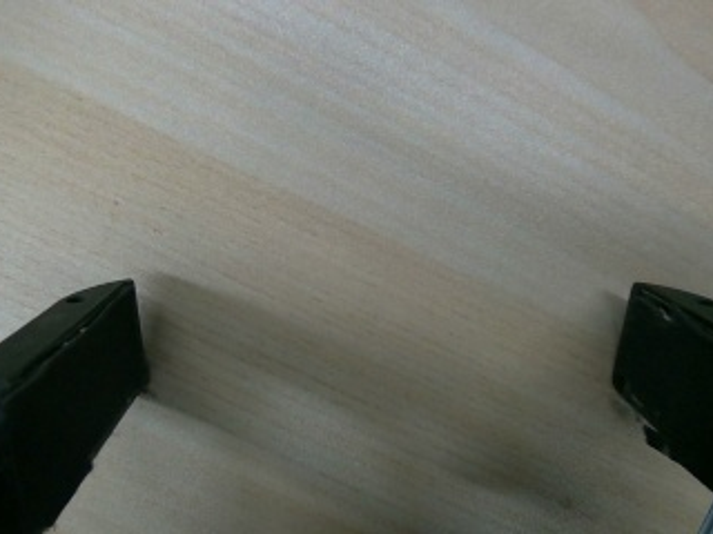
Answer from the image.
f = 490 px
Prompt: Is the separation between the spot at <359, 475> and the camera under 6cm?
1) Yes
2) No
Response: 2

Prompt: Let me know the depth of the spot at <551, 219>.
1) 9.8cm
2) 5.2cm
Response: 1

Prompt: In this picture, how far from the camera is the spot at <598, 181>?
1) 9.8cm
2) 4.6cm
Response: 1

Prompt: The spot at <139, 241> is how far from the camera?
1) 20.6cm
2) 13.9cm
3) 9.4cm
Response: 3

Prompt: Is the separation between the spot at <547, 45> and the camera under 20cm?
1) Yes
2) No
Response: 1

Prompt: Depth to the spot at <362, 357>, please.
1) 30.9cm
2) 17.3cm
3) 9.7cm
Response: 3

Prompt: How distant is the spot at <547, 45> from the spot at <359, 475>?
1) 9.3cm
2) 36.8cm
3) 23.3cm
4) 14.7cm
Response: 1

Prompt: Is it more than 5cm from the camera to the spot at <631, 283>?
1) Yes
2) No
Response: 1

